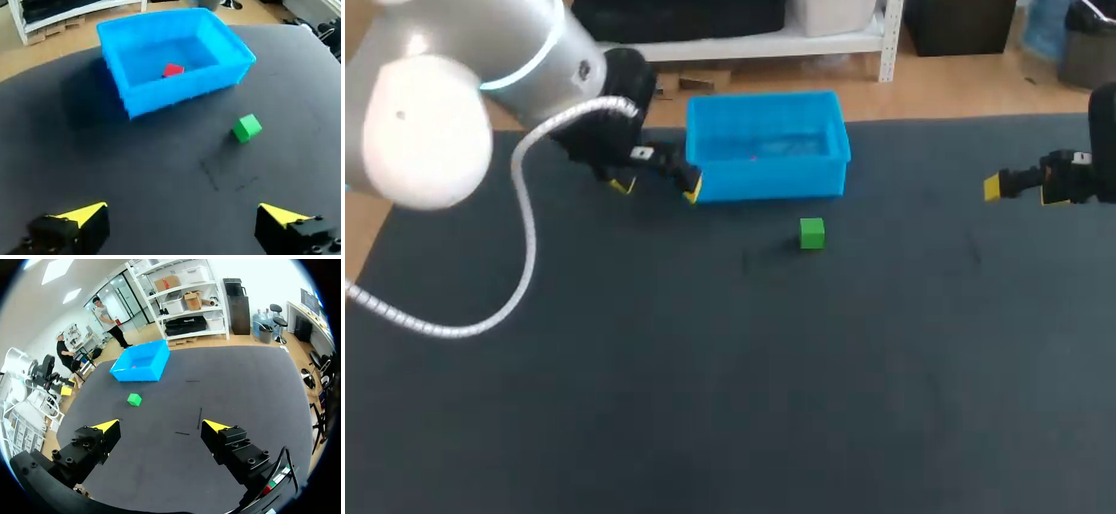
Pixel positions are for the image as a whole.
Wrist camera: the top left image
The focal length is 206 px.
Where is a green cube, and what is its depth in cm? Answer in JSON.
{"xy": [247, 128], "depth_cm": 29.5}
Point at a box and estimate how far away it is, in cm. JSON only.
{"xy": [173, 94], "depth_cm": 29.7}
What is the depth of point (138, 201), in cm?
25.0
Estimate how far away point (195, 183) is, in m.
0.273
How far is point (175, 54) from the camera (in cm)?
37.7
